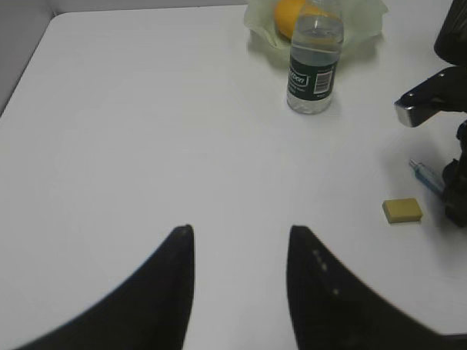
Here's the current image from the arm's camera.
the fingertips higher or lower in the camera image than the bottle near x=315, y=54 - lower
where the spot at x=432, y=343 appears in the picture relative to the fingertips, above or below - below
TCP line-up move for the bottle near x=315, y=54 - right 9.0 centimeters; up 2.5 centimeters
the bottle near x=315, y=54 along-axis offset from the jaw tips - 34.2 centimeters
